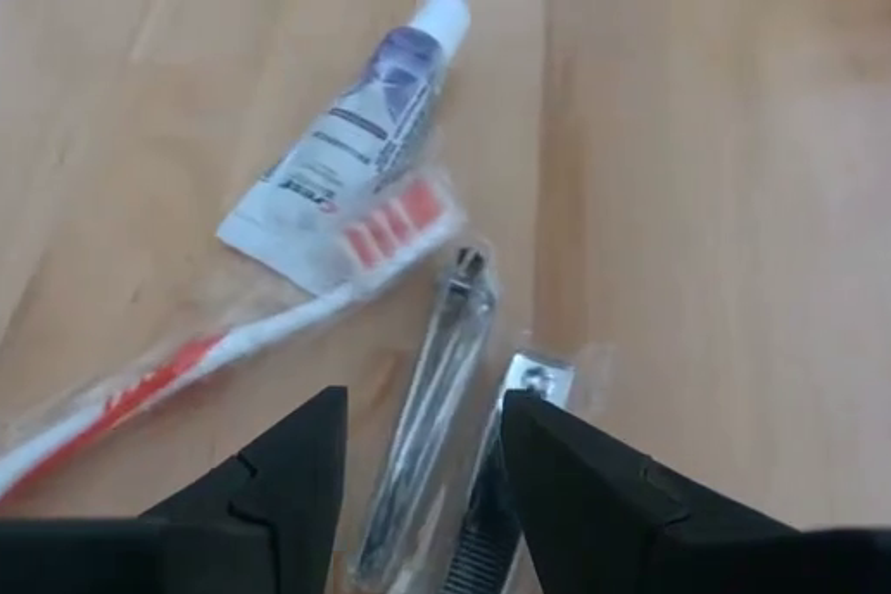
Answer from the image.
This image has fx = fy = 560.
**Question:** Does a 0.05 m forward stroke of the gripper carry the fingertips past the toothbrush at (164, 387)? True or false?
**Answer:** True.

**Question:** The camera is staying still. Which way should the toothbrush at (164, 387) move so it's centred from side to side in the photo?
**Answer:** Right.

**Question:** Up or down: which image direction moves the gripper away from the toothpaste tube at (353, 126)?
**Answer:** Down.

